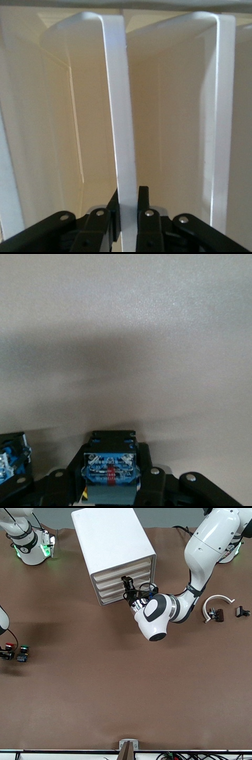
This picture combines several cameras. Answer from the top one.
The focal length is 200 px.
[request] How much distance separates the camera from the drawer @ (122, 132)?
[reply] Roughly 11.7 centimeters.
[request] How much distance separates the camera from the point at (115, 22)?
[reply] Roughly 10.7 centimeters.
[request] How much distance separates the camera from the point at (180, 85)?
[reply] Roughly 18.2 centimeters.
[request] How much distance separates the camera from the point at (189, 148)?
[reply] Roughly 17.3 centimeters.
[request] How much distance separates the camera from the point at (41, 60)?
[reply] Roughly 19.8 centimeters.
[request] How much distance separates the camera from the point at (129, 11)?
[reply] Roughly 12.2 centimeters.
